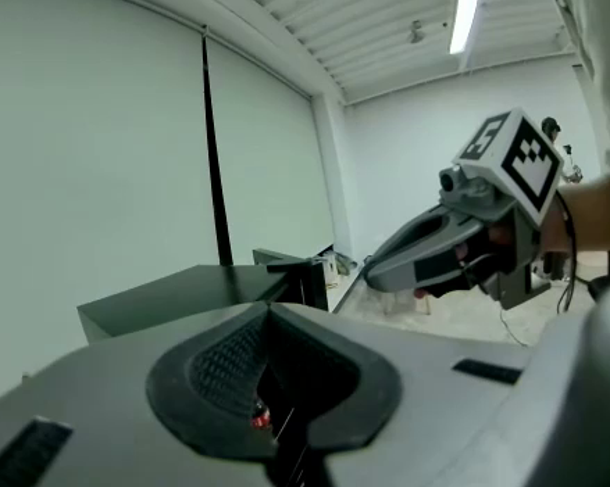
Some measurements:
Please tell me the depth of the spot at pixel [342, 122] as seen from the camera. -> It's about 2.877 metres away.
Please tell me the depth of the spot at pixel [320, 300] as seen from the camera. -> It's about 0.536 metres away.
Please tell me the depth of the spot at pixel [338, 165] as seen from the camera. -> It's about 2.544 metres away.
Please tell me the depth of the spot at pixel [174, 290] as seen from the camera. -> It's about 0.416 metres away.
